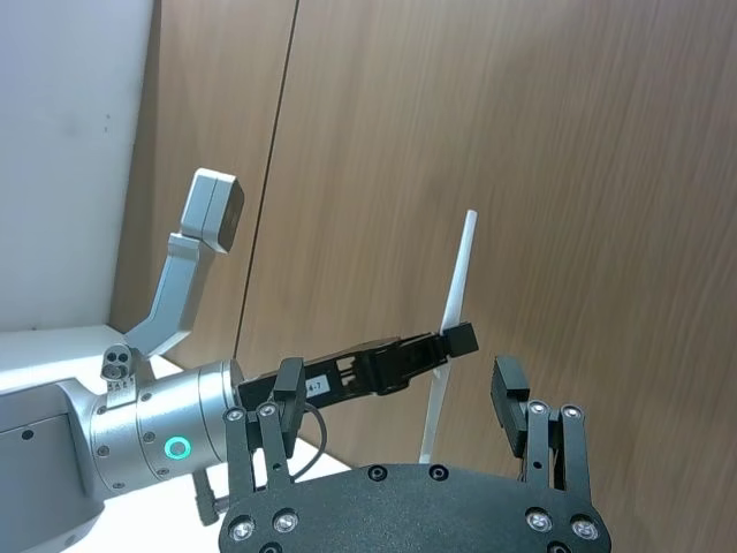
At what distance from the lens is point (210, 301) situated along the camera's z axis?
70.5cm

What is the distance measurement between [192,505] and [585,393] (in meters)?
0.390

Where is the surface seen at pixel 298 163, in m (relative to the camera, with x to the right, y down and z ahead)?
(-0.095, -0.150, 0.599)

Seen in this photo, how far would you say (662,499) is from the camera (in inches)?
14.89

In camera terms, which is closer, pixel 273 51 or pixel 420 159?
pixel 420 159

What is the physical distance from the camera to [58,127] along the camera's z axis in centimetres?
71.8

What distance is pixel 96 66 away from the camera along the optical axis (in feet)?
2.406

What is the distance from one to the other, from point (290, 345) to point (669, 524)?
443 millimetres

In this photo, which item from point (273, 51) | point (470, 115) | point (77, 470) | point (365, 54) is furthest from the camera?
point (273, 51)

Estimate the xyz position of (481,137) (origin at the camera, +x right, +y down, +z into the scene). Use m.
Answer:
(0.114, -0.142, 0.461)

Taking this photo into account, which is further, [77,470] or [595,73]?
[595,73]

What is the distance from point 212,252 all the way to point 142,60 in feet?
2.285

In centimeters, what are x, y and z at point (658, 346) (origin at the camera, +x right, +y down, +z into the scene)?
(24.3, 5.9, 37.9)

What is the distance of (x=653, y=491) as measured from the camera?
15.01 inches

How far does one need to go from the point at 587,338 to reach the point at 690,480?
5.35 inches

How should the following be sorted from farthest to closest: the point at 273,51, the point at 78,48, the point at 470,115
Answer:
the point at 78,48
the point at 273,51
the point at 470,115

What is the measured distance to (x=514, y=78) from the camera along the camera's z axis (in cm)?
44.1

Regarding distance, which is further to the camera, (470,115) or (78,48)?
(78,48)

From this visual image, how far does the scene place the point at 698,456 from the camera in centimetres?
36.5

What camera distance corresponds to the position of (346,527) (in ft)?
0.337

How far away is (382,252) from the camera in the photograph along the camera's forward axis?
0.529 meters

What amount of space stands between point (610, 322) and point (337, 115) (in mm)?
385

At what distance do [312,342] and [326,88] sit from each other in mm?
325
